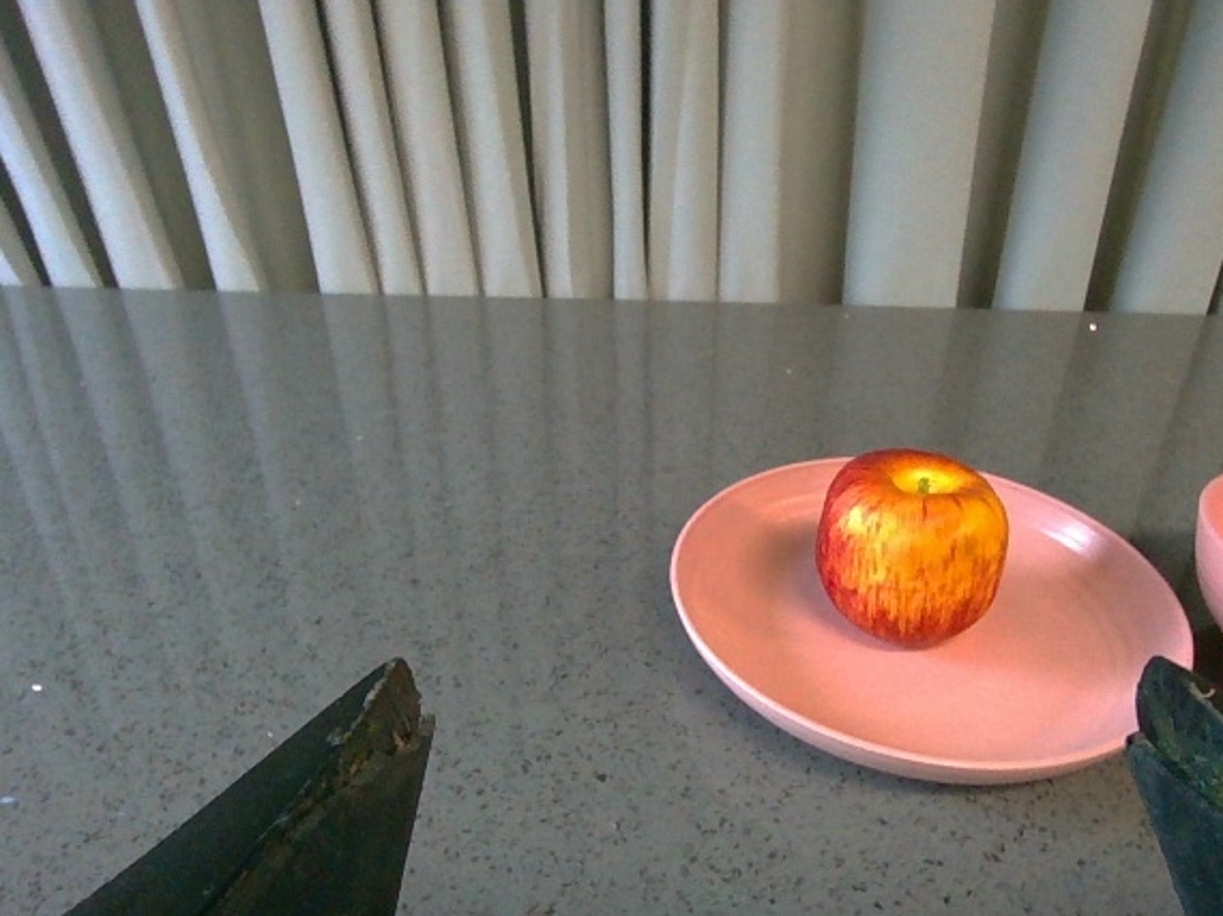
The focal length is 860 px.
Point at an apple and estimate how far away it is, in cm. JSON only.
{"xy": [912, 545], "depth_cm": 30.0}
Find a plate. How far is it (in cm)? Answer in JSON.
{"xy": [1052, 683], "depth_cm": 31.6}
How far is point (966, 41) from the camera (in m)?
0.620
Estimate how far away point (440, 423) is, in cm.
51.8
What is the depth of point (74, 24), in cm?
62.1
